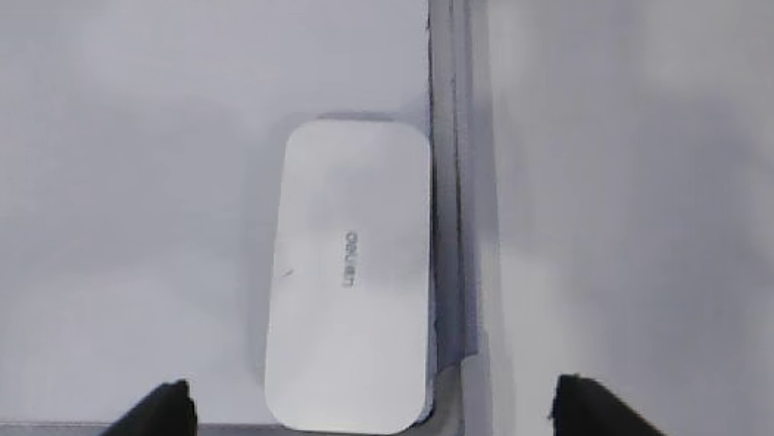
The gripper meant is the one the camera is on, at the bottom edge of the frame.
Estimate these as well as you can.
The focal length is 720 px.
### Can you confirm the blackboard @ (x=124, y=168) lies to the right of the end effector?
No.

### How far would my fingertips travel in a straight line to get to the eraser @ (x=349, y=293)? Answer in a sentence.
From the fingertips, the distance to the eraser @ (x=349, y=293) comes to 0.156 metres.

### Would the gripper still be short of the blackboard @ (x=124, y=168) after advancing 0.53 metres in the direction it points?
No.

